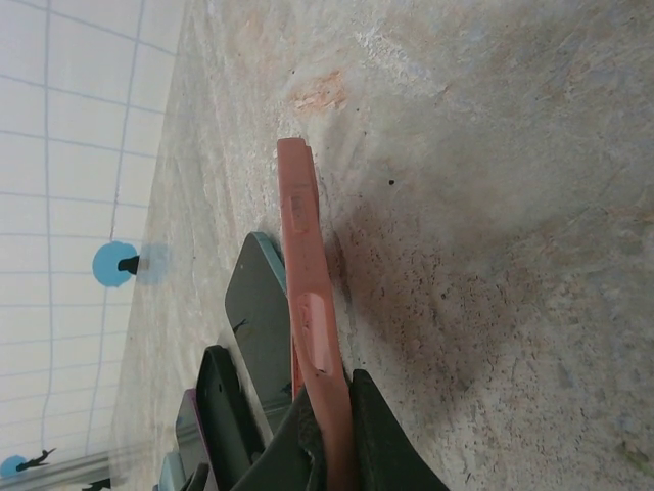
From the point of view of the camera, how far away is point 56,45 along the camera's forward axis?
15.66 inches

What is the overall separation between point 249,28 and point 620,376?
11.03 inches

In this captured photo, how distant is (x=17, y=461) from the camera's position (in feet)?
2.561

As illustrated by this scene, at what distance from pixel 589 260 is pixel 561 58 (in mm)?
54

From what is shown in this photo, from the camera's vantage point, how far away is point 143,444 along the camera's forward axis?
0.547m

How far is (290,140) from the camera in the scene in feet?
0.486

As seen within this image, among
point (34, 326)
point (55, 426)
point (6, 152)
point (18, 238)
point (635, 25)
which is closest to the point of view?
point (635, 25)

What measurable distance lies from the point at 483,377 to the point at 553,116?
0.079 meters

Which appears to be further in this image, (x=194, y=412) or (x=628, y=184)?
(x=194, y=412)

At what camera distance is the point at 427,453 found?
0.464 ft

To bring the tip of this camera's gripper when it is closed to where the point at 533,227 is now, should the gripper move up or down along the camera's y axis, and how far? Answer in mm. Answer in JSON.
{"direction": "up", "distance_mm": 40}

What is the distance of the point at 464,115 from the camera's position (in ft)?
0.428

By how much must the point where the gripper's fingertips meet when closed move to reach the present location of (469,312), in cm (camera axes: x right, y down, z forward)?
(4.2, -1.3, 3.3)

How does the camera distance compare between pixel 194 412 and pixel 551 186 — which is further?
pixel 194 412

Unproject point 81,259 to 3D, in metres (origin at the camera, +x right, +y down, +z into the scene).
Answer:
(-0.354, 0.019, 0.562)

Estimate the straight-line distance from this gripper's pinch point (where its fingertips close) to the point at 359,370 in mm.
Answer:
10

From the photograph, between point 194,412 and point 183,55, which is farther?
point 183,55

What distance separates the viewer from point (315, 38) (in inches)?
8.02

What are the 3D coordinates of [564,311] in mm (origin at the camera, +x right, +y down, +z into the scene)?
(62, 17, 105)

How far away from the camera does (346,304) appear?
18.0 centimetres

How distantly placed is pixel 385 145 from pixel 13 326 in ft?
2.183

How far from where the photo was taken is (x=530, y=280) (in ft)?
0.368

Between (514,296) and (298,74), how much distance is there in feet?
0.534

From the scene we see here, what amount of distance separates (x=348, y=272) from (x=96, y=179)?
452mm

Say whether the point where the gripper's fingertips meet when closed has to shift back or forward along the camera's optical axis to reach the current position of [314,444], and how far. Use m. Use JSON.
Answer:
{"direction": "back", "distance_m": 0.030}

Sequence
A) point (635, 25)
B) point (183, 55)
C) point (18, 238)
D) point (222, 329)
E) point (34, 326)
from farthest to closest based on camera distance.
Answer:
1. point (34, 326)
2. point (18, 238)
3. point (183, 55)
4. point (222, 329)
5. point (635, 25)

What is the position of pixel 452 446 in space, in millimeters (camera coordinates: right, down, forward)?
(41, 67, 133)
